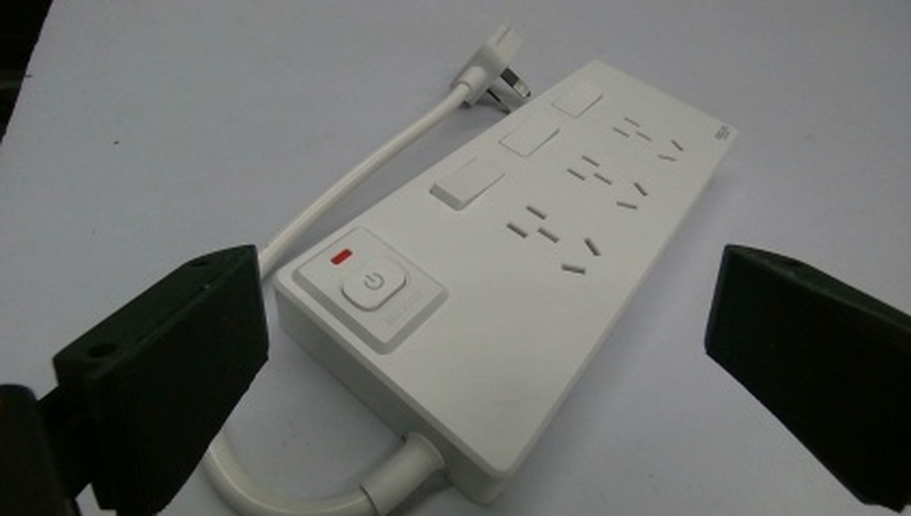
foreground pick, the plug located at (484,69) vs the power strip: The power strip.
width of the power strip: 3.3 inches.
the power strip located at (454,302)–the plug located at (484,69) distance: 5.5 inches.
